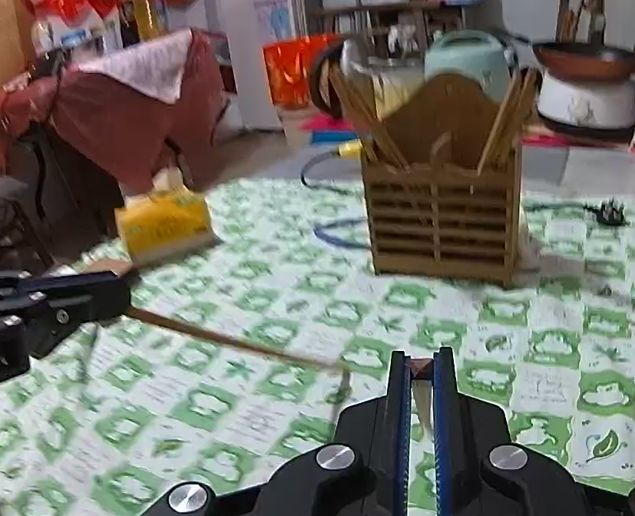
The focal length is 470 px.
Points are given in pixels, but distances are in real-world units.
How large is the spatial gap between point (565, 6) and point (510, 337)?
235.8cm

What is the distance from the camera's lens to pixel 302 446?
11.58 inches

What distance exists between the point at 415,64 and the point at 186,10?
2556mm

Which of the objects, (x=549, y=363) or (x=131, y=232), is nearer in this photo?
(x=549, y=363)

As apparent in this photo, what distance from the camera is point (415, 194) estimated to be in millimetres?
430

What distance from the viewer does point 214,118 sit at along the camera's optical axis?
2.252 metres

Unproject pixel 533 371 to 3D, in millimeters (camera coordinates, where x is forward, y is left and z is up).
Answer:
(314, -155, -85)

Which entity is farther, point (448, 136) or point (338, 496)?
point (448, 136)

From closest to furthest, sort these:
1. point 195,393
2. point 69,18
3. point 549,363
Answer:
1. point 549,363
2. point 195,393
3. point 69,18

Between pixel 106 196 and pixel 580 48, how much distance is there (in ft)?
6.374

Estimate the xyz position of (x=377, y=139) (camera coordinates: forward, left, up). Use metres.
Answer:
(0.428, -0.054, 0.110)

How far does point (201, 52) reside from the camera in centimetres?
201.1

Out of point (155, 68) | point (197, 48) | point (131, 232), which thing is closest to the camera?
point (131, 232)

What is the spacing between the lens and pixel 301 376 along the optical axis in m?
0.360

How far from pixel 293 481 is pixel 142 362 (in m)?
0.366

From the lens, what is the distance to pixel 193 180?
236.2cm

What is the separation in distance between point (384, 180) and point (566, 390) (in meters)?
0.250

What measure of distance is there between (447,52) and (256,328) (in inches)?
32.16

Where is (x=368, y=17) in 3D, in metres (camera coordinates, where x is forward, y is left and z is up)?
(2.168, -0.213, 1.215)

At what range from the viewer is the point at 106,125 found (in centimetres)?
163.0

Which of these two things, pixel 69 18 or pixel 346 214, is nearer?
pixel 346 214

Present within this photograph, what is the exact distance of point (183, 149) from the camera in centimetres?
221.3

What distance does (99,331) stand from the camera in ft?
1.483
